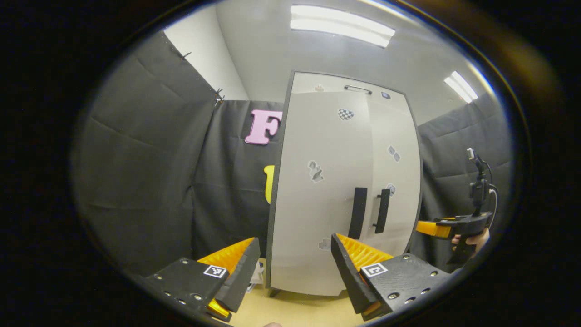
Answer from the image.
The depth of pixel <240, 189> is 948 millimetres.
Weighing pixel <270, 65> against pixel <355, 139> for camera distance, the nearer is pixel <355, 139>.
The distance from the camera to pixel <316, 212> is 400 millimetres.
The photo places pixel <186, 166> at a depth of 816 millimetres.
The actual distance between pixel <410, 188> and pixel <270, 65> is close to 2344 millimetres.
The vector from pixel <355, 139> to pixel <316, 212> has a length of 282 millimetres.
